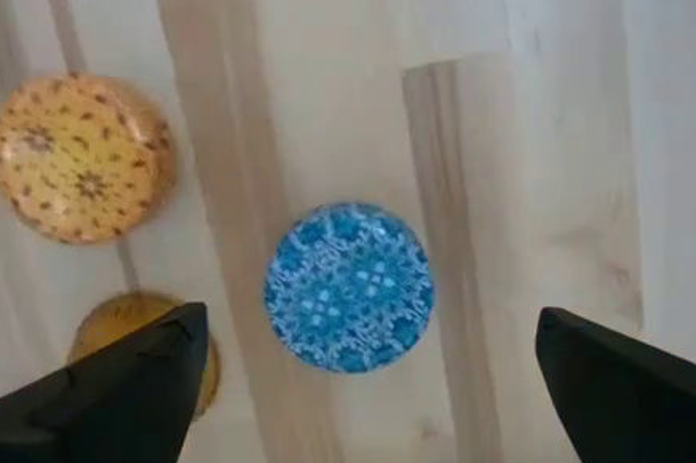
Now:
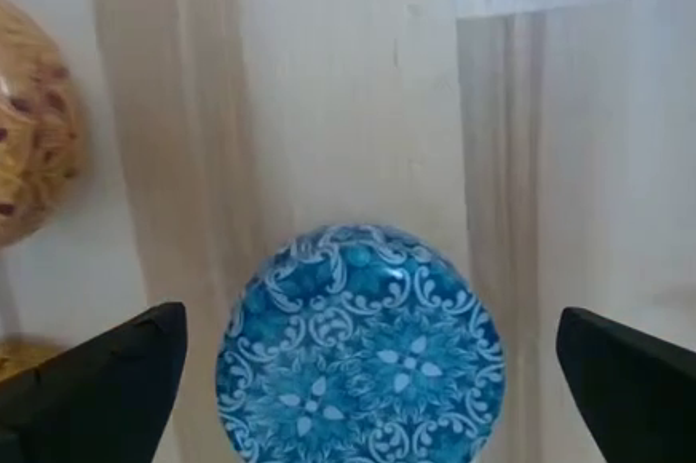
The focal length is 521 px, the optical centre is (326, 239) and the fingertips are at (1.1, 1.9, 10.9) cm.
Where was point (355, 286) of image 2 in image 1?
[339, 233]
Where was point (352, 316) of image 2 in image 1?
[339, 251]
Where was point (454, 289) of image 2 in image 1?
[396, 232]
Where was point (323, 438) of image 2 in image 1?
[328, 326]
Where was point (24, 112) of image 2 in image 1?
[153, 150]
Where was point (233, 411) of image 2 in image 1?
[275, 312]
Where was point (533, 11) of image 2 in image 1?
[449, 61]
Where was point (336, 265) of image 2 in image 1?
[327, 222]
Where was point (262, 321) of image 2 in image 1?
[288, 257]
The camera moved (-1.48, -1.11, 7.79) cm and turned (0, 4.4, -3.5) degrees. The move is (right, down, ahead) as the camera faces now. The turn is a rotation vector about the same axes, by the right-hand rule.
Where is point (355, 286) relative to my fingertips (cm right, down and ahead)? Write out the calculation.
Same point in image 1: (339, 233)
Lens distortion: small
Corrected for the turn = (339, 233) rotated by (0, -4.4, 3.5) degrees = (299, 233)
Disparity in x = 299 - 355 = -56 px
Pixels from centre = 299 - 326 = -27 px
Depth = (focal length * move right - pixels from centre * move ahead) / disparity = (521 * (-1.48) - (-27) * 7.79) / (-56) = (-771.08 - (-210.33)) / (-56) = -560.75 / (-56) = 10.0 cm
Right of the camera = (x - centre x) * depth / focal length = (355 - 326) * 10.0 / 521 = 0.6 cm
Down from the camera = (y - centre y) * depth / focal length = (286 - 239) * 10.0 / 521 = 0.9 cm
From the fingertips = (right, down, depth) - fingertips = (0.6, 0.9, 10.0) - (1.1, 1.9, 10.9) = (-0.5, -1.0, -0.9) cm
Between the fingers? maybe
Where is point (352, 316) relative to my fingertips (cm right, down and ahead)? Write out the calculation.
Same point in image 1: (339, 251)
Lens distortion: small
Corrected for the turn = (339, 251) rotated by (0, -4.4, 3.5) degrees = (298, 251)
Disparity in y = 251 - 316 = -65 px
Pixels from centre = 251 - 239 = 12 px
Depth = (focal length * move down - pixels from centre * move ahead) / disparity = (521 * (-1.11) - 12 * 7.79) / (-65) = (-578.31 - 93.48) / (-65) = -671.79 / (-65) = 10.3 cm
Right of the camera = (x - centre x) * depth / focal length = (352 - 326) * 10.3 / 521 = 0.5 cm
Down from the camera = (y - centre y) * depth / focal length = (316 - 239) * 10.3 / 521 = 1.5 cm
From the fingertips = (right, down, depth) - fingertips = (0.5, 1.5, 10.3) - (1.1, 1.9, 10.9) = (-0.6, -0.4, -0.6) cm
Between the fingers? yes
